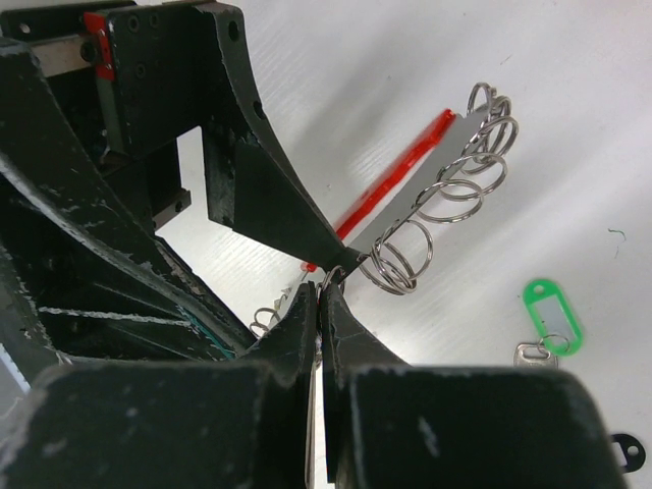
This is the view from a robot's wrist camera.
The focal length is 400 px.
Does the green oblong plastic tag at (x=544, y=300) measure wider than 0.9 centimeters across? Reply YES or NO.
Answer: YES
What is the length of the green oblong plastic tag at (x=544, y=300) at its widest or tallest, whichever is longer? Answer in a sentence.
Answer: I'd say 5.0 centimeters.
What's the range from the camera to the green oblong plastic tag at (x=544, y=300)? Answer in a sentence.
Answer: It's about 24.3 centimeters away.
